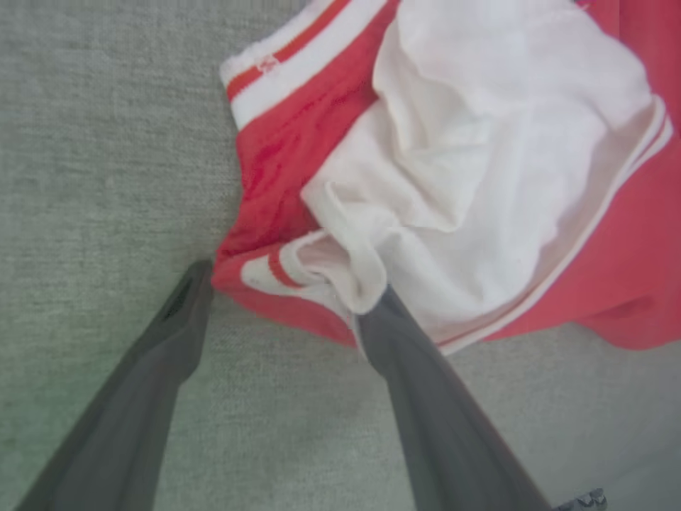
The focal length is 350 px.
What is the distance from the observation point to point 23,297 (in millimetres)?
76

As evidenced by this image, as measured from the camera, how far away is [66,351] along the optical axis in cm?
8.1

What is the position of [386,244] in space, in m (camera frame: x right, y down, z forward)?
(0.012, -0.003, 0.095)

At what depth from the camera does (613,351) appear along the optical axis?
0.609 ft

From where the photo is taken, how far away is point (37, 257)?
0.249 ft

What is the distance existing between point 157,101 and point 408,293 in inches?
3.34

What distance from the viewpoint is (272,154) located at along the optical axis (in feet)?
0.306

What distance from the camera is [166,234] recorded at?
0.287ft

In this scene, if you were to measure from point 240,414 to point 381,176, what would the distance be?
0.270 ft

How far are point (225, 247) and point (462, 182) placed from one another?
66 millimetres

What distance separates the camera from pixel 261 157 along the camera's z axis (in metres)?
0.092

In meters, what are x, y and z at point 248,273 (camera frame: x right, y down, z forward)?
(-0.024, 0.005, 0.087)

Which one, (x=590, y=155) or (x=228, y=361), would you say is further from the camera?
(x=590, y=155)

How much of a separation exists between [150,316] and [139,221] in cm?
2.6

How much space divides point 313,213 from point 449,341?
58 mm

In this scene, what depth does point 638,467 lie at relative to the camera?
22.1 centimetres

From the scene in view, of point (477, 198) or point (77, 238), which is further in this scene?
point (477, 198)

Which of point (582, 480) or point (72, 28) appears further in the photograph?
point (582, 480)

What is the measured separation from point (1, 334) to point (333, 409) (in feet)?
0.318

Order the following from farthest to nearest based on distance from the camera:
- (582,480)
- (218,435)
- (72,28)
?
(582,480), (218,435), (72,28)

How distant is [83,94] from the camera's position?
0.249 feet

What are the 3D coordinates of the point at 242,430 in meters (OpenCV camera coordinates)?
(-0.030, 0.054, 0.107)

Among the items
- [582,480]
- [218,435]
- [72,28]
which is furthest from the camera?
[582,480]
